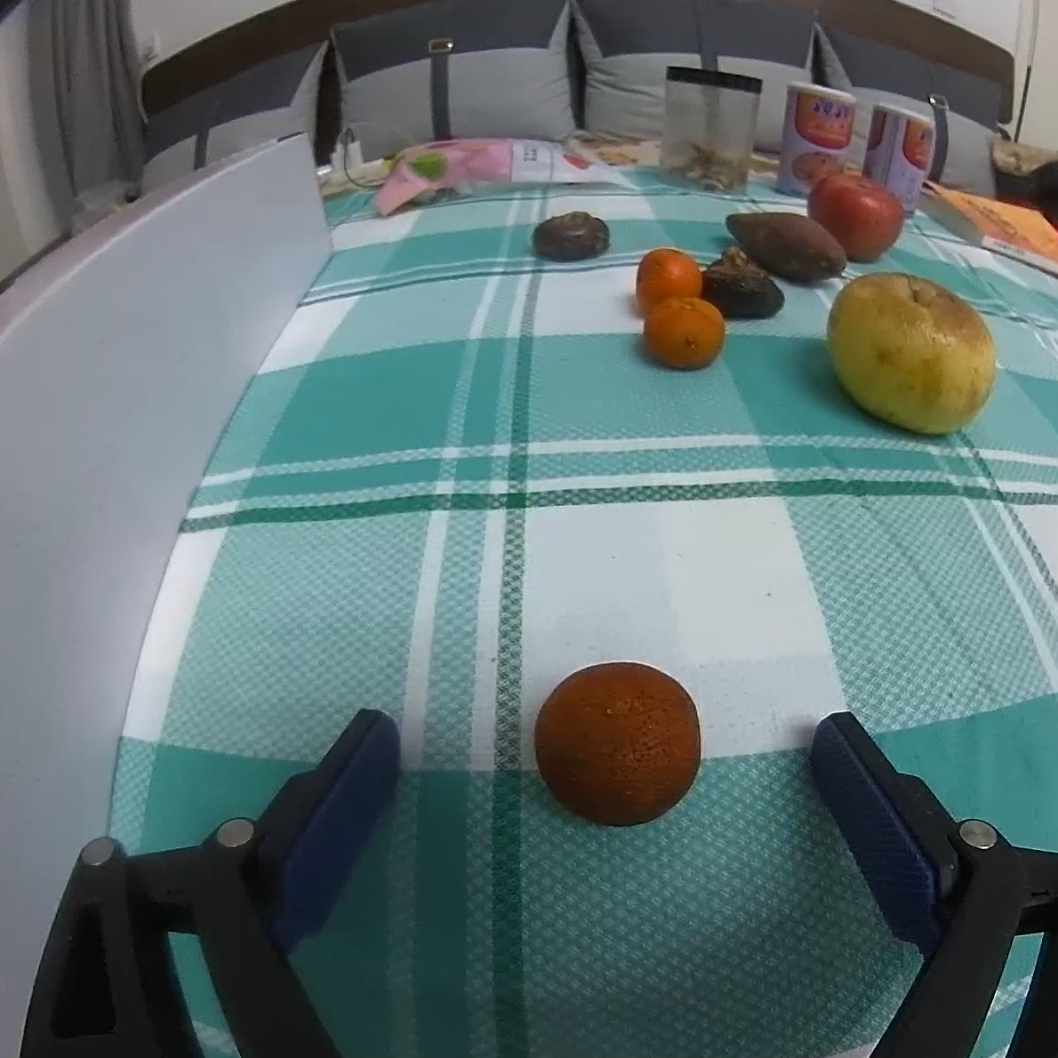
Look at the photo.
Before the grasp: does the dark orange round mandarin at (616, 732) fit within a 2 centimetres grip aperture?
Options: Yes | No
No
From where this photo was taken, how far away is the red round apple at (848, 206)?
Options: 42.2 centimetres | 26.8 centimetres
26.8 centimetres
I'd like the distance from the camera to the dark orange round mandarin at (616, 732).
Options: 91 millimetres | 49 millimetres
91 millimetres
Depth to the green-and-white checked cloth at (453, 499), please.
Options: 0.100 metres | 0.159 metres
0.159 metres
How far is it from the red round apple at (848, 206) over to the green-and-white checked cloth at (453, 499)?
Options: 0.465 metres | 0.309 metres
0.309 metres
